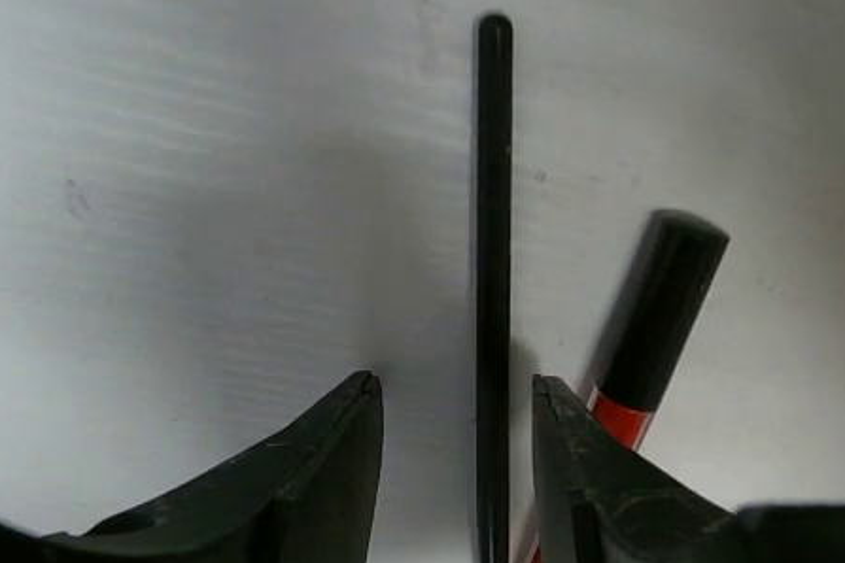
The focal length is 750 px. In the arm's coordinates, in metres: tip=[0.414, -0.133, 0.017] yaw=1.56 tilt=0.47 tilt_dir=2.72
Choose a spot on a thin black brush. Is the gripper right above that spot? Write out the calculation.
Thin black brush: pixel (492, 322)
Going straight down, the gripper lands at: (451, 379)
Gap right in the picture ≈ 0.008 m
Gap up in the picture ≈ 0.014 m
Picture right, in the arm's axes = (cos(yaw), sin(yaw)) = (cos(1.56), sin(1.56)) = (0.011, 1.000)
Picture up, in the arm's axes = (-sin(yaw), cos(yaw)) = (-1.000, 0.011)
Move = gap right · picture right + gap up · picture up = 0.008 · (0.011, 1.000) + 0.014 · (-1.000, 0.011) = (-0.014, 0.008) m
New position = tip + move = (0.414, -0.133) + (-0.014, 0.008) = (0.400, -0.125) m
Length of the move = √((-0.014)² + 0.008²) = 0.016 m
Lined up (within 0.02 m)? 0.016 < 0.02, so yes
